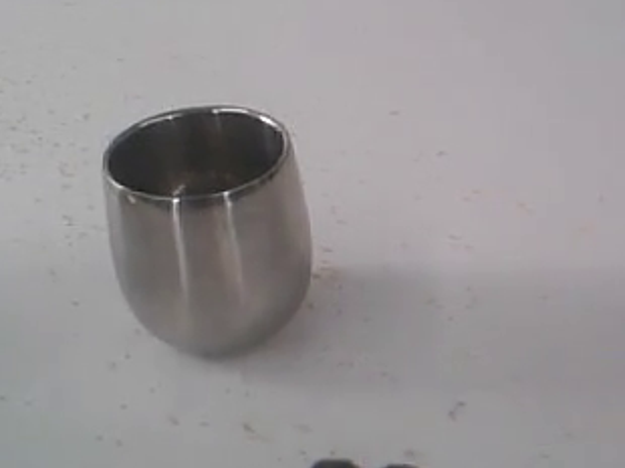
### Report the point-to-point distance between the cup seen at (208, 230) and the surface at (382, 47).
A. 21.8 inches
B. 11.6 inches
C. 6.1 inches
B. 11.6 inches

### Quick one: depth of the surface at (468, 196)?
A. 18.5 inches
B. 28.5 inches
A. 18.5 inches

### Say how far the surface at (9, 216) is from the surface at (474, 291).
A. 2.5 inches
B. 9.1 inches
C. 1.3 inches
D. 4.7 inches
B. 9.1 inches

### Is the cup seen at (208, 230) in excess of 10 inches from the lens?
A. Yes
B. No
A. Yes

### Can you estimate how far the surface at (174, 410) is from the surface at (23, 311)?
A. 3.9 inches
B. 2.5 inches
A. 3.9 inches

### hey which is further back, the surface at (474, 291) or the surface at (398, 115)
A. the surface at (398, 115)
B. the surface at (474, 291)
A. the surface at (398, 115)

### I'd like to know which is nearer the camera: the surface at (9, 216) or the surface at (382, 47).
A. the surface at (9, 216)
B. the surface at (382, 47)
A. the surface at (9, 216)

